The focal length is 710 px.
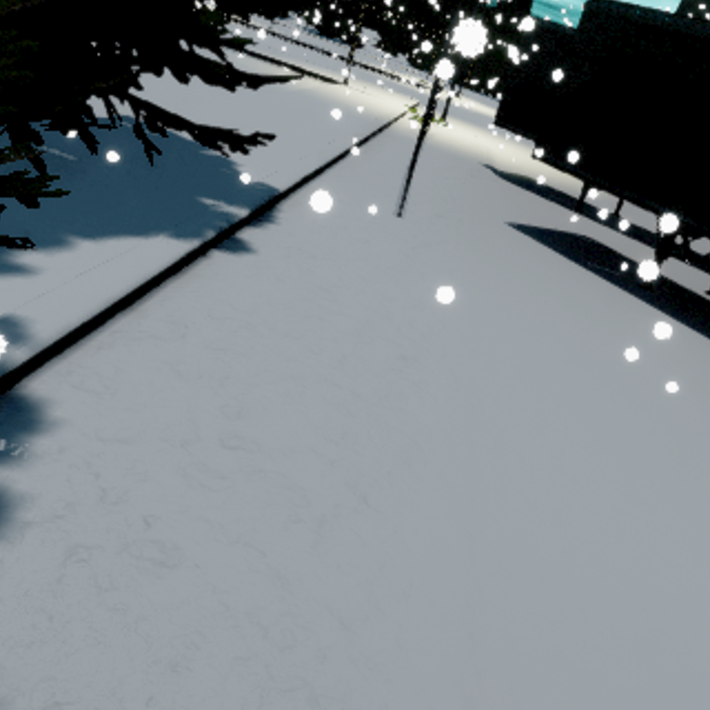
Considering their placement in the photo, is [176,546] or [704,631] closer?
[176,546]

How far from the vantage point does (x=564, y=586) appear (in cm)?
405

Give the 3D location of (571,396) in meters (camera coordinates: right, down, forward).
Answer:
(2.19, 0.42, 6.89)

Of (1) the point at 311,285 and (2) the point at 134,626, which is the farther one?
(1) the point at 311,285

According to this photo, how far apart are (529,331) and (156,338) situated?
181 inches

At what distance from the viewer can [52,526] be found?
3.42 meters

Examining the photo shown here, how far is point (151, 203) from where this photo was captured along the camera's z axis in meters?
7.91

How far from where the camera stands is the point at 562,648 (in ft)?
11.7

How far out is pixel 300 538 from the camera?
148 inches

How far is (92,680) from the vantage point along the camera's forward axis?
2.73m

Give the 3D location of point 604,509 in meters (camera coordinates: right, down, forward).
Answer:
(1.87, 1.15, 5.03)

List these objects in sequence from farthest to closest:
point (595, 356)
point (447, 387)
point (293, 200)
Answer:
point (293, 200) > point (595, 356) > point (447, 387)

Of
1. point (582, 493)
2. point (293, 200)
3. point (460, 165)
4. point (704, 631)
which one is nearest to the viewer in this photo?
point (704, 631)

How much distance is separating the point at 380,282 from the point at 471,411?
261 centimetres

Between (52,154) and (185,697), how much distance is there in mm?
7241

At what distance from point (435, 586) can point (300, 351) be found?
261 centimetres

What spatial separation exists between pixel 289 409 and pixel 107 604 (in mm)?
2099

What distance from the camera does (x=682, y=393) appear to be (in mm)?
7865

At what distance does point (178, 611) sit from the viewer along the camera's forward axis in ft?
10.3

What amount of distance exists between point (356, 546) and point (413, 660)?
73 cm

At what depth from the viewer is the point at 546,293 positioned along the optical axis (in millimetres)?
10191

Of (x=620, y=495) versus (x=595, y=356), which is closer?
(x=620, y=495)

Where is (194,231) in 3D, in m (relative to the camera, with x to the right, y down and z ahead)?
(-1.52, -1.17, 7.34)
